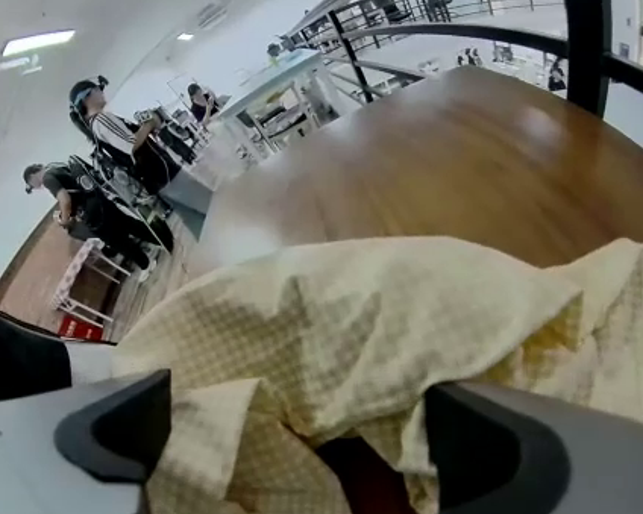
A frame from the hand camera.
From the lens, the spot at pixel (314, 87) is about 2.371 m away.
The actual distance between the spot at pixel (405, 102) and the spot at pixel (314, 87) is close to 2.676 m.
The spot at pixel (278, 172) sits 0.377 m from the camera.
